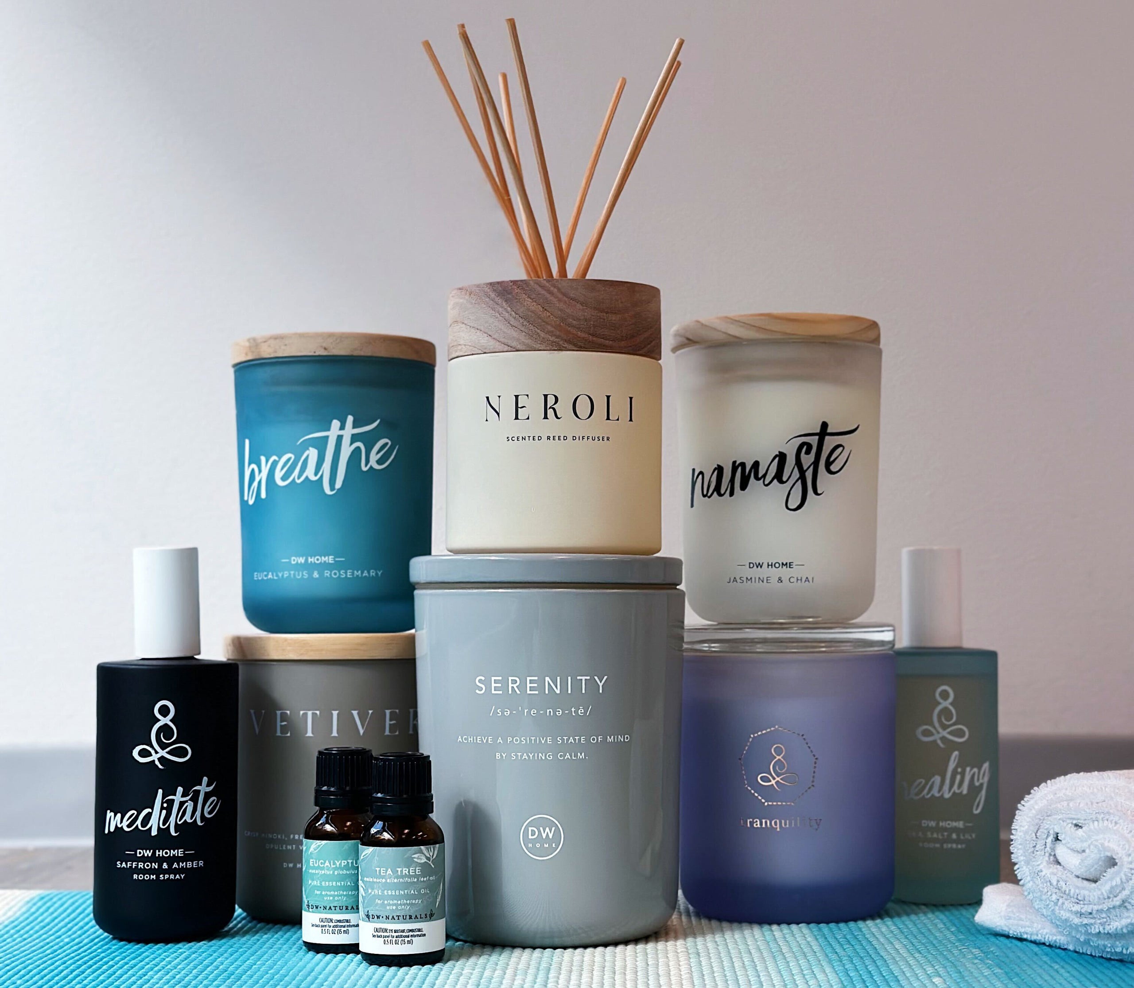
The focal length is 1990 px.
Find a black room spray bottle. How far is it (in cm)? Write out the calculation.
Location: (165, 767)
Edges: (165, 940), (168, 549)
Size in the image = √((168 - 165)² + (940 - 549)²) = 391 px
Actual size ≈ 14.1 cm
Depth = focal length · actual size / size in the image = 1990 · 14.1 / 391 = 71.8 cm
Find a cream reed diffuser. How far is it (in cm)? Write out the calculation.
Location: (549, 355)
Edges: (513, 24), (558, 550)
Size in the image = √((558 - 513)² + (550 - 24)²) = 528 px
Actual size ≈ 19.3 cm
Depth = focal length · actual size / size in the image = 1990 · 19.3 / 528 = 72.7 cm
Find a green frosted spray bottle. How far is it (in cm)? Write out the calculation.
Location: (945, 742)
Edges: (934, 548), (952, 902)
Size in the image = √((952 - 934)² + (902 - 548)²) = 354 px
Actual size ≈ 14.2 cm
Depth = focal length · actual size / size in the image = 1990 · 14.2 / 354 = 79.8 cm
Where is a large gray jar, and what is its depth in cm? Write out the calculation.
Location: (553, 742)
Edges: (540, 555), (567, 946)
Size in the image = √((567 - 540)² + (946 - 555)²) = 392 px
Actual size ≈ 14.1 cm
Depth = focal length · actual size / size in the image = 1990 · 14.1 / 392 = 71.6 cm
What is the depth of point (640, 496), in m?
0.73
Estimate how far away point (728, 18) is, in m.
0.96
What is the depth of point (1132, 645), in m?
0.95
